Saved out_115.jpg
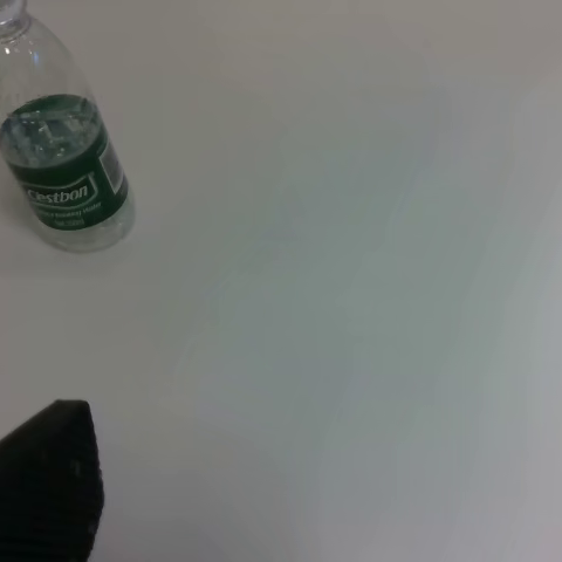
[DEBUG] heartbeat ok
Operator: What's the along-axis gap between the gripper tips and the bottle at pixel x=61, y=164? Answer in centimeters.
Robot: 26
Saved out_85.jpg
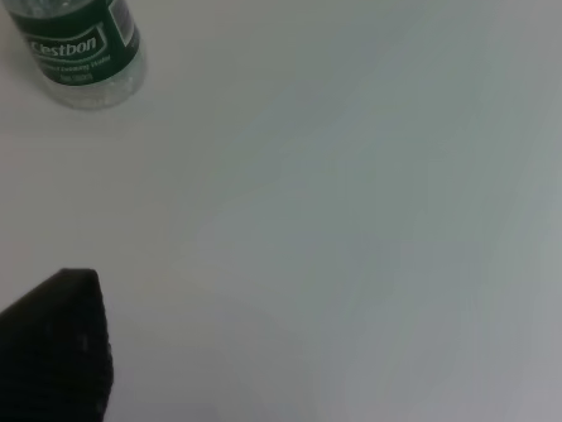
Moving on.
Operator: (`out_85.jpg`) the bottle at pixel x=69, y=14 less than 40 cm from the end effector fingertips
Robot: Yes
